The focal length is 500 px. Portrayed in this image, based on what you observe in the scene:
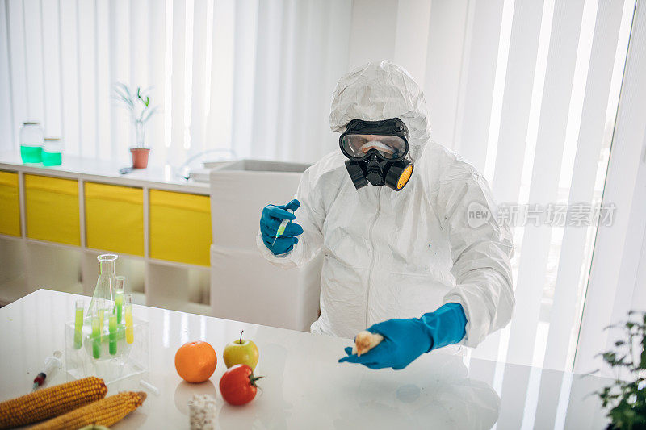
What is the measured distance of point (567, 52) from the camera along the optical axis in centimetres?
223

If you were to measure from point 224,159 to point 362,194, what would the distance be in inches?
63.7

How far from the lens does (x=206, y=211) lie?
2.63m

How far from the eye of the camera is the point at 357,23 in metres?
2.72

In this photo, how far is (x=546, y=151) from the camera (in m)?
2.32

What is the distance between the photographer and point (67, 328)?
113 centimetres

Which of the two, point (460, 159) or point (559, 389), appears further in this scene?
point (460, 159)

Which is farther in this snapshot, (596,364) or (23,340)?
(596,364)

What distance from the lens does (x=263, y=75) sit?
2893 millimetres

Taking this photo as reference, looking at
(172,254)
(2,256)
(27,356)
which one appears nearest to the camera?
(27,356)

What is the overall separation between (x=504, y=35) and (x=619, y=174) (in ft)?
2.71

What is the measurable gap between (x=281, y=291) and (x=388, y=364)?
53.8 inches

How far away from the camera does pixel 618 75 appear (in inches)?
86.6

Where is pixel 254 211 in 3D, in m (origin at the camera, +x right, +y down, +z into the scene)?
(-0.32, -0.02, 2.33)

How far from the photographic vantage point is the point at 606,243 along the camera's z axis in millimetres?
2305

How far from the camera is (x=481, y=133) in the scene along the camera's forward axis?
2441 mm

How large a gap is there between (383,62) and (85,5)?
2.56 m

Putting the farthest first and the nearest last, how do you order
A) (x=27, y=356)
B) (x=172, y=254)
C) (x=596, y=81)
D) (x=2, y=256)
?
1. (x=2, y=256)
2. (x=172, y=254)
3. (x=596, y=81)
4. (x=27, y=356)

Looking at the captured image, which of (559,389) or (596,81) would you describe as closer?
(559,389)

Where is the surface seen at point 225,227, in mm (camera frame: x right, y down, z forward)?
(-464, 62, 2383)

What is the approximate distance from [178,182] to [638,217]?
224 centimetres

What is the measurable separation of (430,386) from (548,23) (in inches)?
72.3

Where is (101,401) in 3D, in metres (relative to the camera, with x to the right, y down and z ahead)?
(-0.43, 0.36, 0.97)
